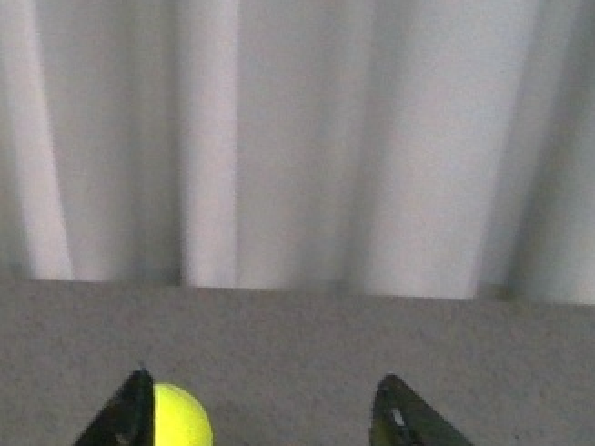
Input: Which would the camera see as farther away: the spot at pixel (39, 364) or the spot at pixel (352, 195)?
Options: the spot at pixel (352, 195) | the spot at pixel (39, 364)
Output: the spot at pixel (352, 195)
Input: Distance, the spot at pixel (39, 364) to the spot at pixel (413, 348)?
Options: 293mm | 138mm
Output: 293mm
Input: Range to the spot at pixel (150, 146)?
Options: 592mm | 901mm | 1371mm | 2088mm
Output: 592mm
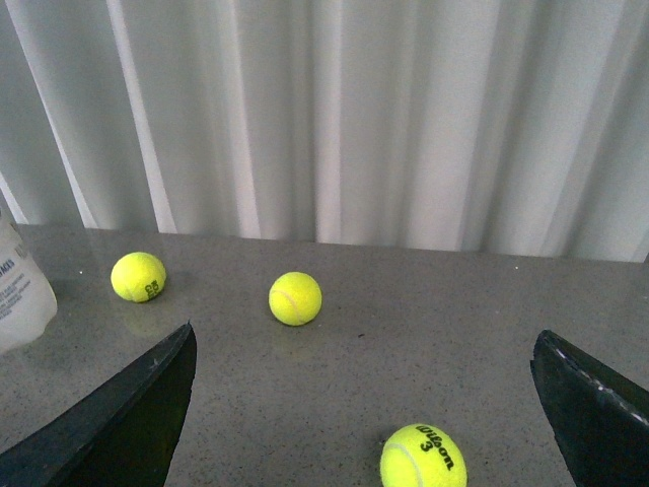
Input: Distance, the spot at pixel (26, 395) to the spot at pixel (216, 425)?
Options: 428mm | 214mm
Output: 214mm
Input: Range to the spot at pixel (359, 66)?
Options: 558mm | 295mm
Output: 558mm
